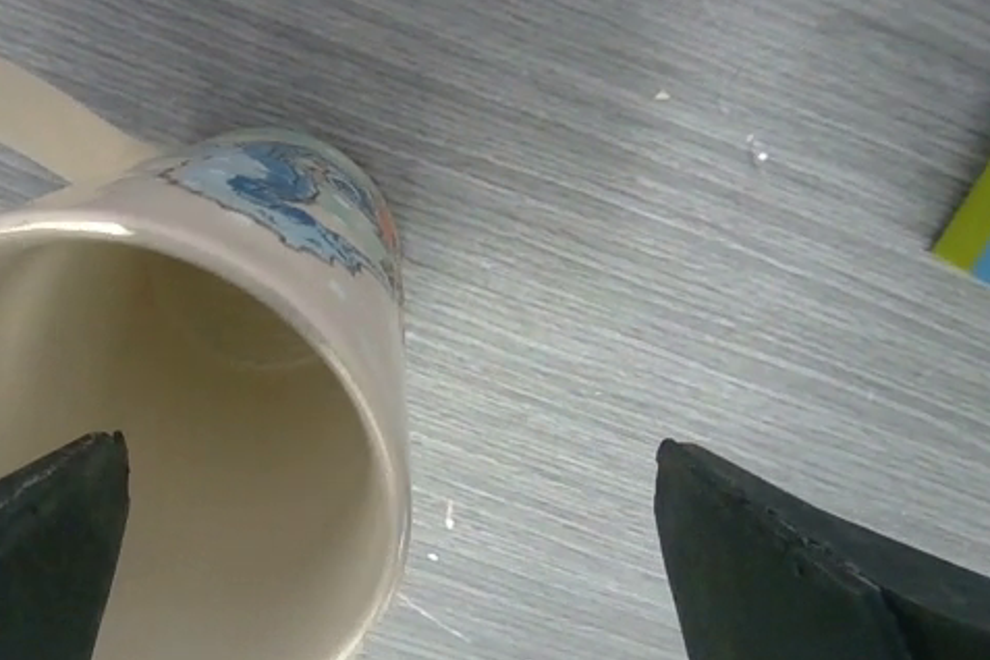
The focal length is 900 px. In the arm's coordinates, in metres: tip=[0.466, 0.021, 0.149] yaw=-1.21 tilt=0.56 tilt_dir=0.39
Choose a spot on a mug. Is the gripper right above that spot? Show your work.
Mug: at (162, 308)
Where the gripper would land: (389, 453)
Error right in the picture: about -0.068 m
Error up in the picture: about -0.003 m
Picture right, in the arm's axes = (cos(yaw), sin(yaw)) = (cos(-1.21), sin(-1.21)) = (0.353, -0.936)
Picture up, in the arm's axes = (-sin(yaw), cos(yaw)) = (0.936, 0.353)
Move = error right * picture right + error up * picture up = -0.068 * (0.353, -0.936) + (-0.003) * (0.936, 0.353) = (-0.027, 0.063) m
New position = tip + move = (0.466, 0.021) + (-0.027, 0.063) = (0.439, 0.084) m
Distance to move = sqrt((-0.027)^2 + 0.063^2) = 0.069 m
Lined up (within 0.02 m)? 0.069 >= 0.02, so no
